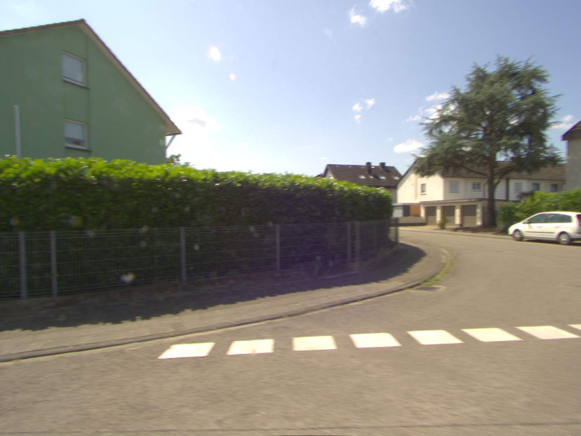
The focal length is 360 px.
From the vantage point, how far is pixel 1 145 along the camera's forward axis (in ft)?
44.8

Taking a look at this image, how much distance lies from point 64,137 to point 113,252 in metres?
11.7

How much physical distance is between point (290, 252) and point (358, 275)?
185cm

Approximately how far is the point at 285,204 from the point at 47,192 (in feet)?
15.3

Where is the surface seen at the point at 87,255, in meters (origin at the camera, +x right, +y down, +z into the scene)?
(-3.56, 0.64, 6.42)

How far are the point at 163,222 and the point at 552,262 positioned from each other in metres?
11.4

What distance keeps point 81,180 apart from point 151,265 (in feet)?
6.25

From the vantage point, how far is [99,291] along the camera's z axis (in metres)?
6.52

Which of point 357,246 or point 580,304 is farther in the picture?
point 357,246

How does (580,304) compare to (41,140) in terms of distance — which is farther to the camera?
(41,140)

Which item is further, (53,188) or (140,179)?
(140,179)

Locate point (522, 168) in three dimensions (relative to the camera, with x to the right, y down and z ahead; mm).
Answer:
(17119, -3486, 25646)

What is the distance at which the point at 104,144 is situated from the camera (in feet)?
56.9

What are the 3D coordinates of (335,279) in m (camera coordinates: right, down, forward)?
(1.08, 1.41, 8.40)

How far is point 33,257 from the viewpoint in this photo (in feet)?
20.2

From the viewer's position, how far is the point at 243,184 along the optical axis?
26.7 ft

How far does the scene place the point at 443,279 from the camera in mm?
8966

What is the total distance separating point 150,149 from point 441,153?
20.5 meters

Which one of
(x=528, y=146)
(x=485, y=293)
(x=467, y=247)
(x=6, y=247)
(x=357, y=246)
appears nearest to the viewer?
(x=6, y=247)

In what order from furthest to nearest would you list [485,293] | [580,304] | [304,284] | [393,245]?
[393,245] → [304,284] → [485,293] → [580,304]

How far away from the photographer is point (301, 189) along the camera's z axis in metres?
8.84

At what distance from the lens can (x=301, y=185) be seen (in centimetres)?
886

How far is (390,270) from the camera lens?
999 centimetres
